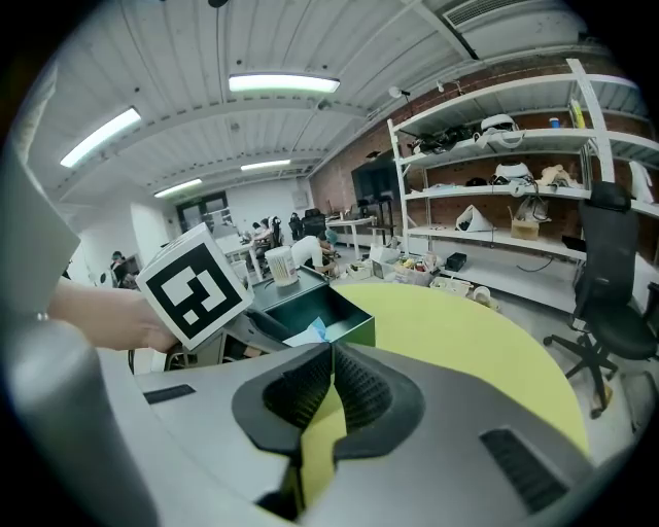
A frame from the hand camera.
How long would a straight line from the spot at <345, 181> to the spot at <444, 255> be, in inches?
Close to 118.6in.
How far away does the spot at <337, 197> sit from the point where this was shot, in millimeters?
It's about 4361mm away.
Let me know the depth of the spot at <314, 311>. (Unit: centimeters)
It's roughly 29.7cm from the lens.
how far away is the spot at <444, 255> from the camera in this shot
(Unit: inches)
83.0in from the camera.
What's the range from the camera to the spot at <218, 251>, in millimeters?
93mm, roughly.
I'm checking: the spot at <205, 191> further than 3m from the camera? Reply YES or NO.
YES
